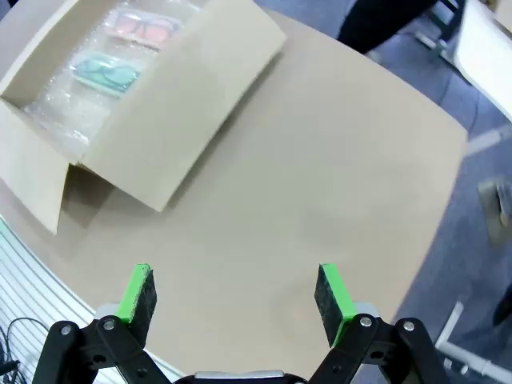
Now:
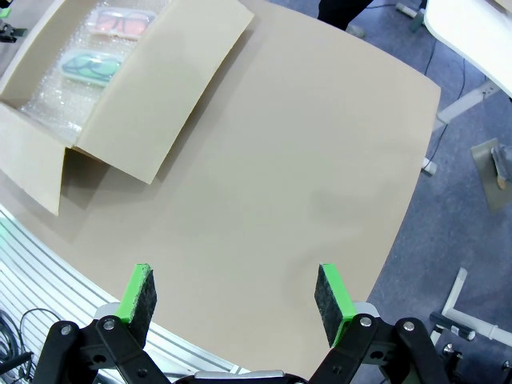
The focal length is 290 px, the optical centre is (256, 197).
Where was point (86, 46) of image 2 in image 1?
[101, 48]
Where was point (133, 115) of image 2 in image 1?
[148, 134]
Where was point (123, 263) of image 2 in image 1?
[124, 291]
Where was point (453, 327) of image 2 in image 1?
[446, 360]
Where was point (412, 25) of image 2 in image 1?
[429, 55]
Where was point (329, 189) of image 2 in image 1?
[351, 232]
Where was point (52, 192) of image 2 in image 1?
[51, 206]
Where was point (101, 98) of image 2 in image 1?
[113, 110]
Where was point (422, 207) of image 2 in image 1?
hidden
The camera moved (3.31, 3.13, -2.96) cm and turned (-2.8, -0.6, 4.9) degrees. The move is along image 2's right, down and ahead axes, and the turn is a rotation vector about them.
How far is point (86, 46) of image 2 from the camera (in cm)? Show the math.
In image 1: (101, 48)
Lens distortion: too large to triangulate
Depth by eye ≈ 46.0 cm
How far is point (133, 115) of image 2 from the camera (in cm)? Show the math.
In image 1: (148, 134)
Lens distortion: too large to triangulate
Depth by eye ≈ 37.2 cm
